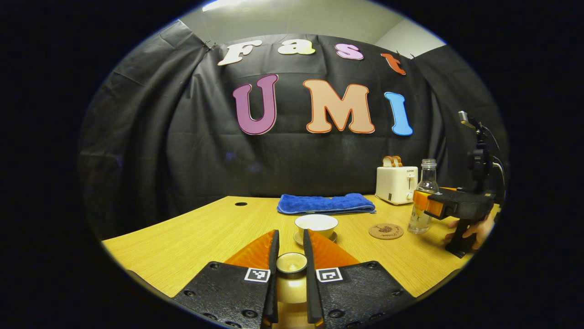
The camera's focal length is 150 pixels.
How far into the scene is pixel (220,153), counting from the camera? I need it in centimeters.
67.7 cm

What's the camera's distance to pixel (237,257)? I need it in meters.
0.078 m

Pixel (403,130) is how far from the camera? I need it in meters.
0.590 m

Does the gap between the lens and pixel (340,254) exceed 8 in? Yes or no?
no

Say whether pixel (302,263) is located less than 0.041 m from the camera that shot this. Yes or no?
no

